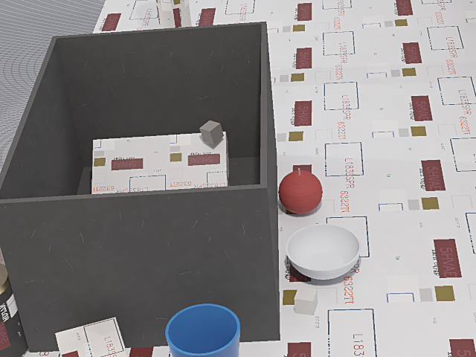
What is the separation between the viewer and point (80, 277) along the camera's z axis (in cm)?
114.2

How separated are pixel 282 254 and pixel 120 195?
31.6 cm

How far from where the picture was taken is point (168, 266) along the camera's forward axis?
1.130 metres

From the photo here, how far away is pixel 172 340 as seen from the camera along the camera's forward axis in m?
1.081

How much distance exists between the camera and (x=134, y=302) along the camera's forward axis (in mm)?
1161

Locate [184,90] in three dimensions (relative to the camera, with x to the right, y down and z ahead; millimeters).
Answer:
(-77, -126, 1452)

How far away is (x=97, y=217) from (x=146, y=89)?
0.398 m

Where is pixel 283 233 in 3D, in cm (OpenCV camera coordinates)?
(6.1, 7.3, 135.9)

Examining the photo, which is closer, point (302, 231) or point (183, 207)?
point (183, 207)

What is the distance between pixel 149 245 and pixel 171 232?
31 mm

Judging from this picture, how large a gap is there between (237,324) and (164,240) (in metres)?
0.124

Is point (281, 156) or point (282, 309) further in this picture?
point (281, 156)

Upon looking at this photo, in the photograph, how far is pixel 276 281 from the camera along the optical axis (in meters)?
1.173

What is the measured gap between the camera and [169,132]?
149.3 centimetres

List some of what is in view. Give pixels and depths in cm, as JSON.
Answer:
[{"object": "box", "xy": [158, 163], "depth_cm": 140.8}, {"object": "bowl", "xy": [323, 251], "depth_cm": 131.3}]

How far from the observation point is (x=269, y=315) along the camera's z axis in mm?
1168

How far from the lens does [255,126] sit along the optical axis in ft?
4.868

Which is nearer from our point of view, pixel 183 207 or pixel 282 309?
pixel 183 207
